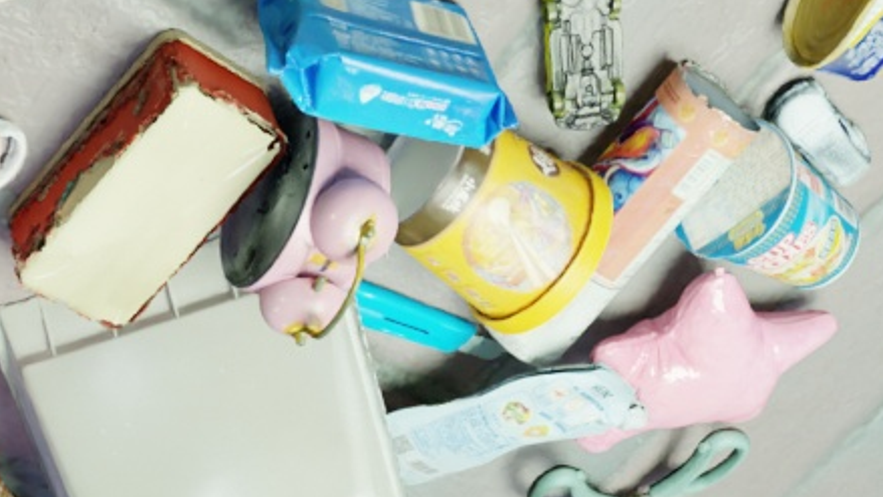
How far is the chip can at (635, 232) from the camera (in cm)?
120.3
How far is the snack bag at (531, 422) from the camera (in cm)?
125.7
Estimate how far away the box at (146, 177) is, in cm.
108.2
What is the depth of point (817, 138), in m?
1.22
